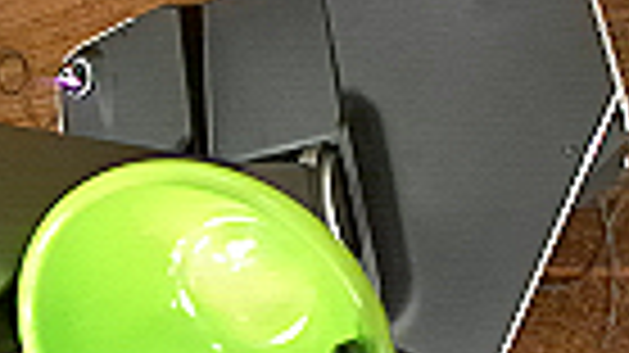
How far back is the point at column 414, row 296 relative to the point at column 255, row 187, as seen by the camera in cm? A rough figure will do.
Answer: My estimate is 26 cm.
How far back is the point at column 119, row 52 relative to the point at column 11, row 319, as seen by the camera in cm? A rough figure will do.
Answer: My estimate is 40 cm.
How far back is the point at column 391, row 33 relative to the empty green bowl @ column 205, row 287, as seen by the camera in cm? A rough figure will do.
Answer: My estimate is 25 cm.
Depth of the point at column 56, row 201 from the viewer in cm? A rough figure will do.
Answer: 15 cm, roughly.
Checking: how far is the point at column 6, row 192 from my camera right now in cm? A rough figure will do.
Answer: About 14 cm from the camera.
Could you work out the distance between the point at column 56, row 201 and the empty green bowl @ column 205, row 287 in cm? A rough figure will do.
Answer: The distance is about 7 cm.
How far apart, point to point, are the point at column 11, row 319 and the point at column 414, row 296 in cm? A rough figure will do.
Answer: I'd say 30 cm.
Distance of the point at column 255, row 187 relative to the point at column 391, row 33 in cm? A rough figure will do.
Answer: Roughly 34 cm in a straight line.
